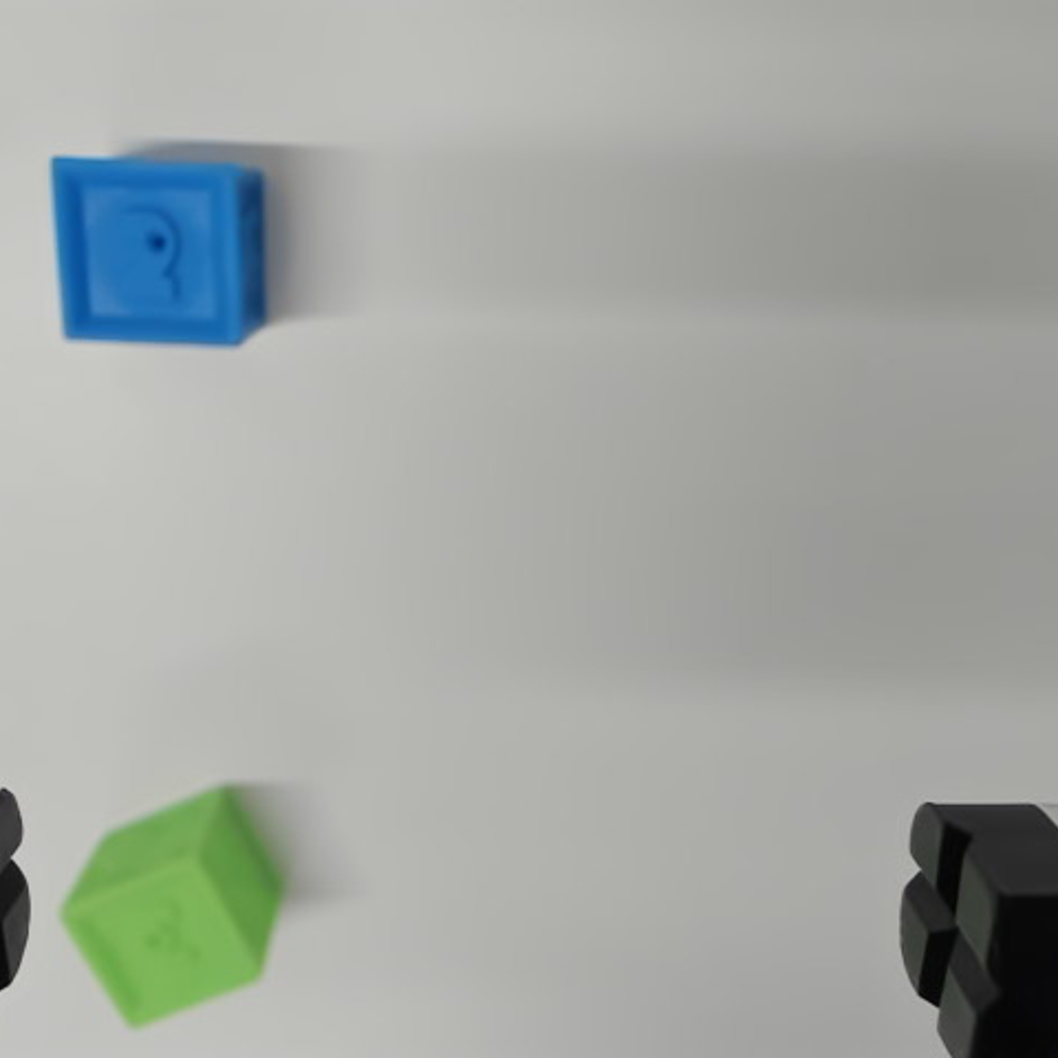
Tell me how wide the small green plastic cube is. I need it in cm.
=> about 7.8 cm
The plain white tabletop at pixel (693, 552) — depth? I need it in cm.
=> about 42.2 cm
